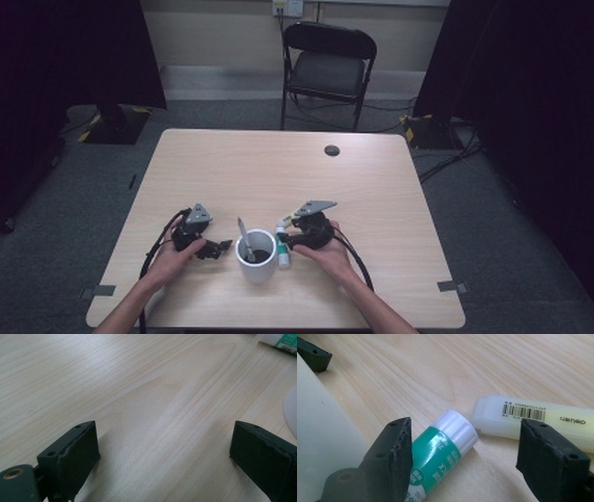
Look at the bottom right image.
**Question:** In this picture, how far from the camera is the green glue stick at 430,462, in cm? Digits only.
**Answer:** 11.2

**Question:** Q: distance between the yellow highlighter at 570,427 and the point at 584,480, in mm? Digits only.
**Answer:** 60

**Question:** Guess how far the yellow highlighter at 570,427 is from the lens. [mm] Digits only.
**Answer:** 121

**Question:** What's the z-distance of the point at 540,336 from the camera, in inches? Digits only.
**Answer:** 7.3

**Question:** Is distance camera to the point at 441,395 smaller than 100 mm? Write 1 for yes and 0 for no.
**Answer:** 0

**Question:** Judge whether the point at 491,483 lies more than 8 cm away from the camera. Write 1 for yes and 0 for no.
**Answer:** 1

